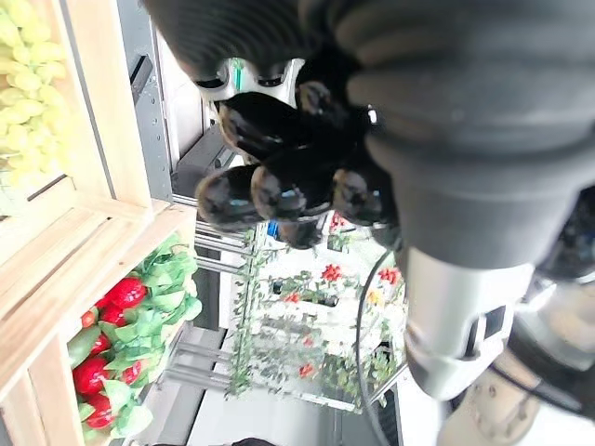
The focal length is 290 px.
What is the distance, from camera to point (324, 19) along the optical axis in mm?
58

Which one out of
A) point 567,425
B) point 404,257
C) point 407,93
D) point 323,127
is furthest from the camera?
point 567,425

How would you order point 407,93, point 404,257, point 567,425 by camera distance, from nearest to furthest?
1. point 407,93
2. point 404,257
3. point 567,425

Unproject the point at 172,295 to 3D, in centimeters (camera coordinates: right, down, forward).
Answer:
(-21.2, 9.1, 47.2)

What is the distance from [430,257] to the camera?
2.47 inches

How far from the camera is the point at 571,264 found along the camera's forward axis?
0.165 meters

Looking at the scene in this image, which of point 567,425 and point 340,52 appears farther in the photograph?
point 567,425

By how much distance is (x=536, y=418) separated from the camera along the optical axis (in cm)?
22.8

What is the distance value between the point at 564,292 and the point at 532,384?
0.077m

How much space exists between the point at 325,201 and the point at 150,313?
17.13 inches

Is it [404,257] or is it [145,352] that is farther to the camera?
[145,352]

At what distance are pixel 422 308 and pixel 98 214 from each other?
0.440 m

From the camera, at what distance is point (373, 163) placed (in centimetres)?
7.4

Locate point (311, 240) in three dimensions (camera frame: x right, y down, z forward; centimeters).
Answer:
(0.3, 0.0, 11.3)

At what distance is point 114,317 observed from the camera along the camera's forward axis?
417 mm

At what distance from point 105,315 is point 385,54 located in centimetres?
48.7

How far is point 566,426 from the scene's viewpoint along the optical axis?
22.3 centimetres

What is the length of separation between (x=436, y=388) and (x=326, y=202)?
6.4cm

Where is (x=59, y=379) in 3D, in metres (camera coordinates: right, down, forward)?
(-0.233, 0.133, 0.278)

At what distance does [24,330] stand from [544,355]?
428mm

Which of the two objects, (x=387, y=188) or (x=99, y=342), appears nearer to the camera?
(x=387, y=188)

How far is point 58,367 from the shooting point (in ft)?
0.886

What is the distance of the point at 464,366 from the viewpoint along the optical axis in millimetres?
76
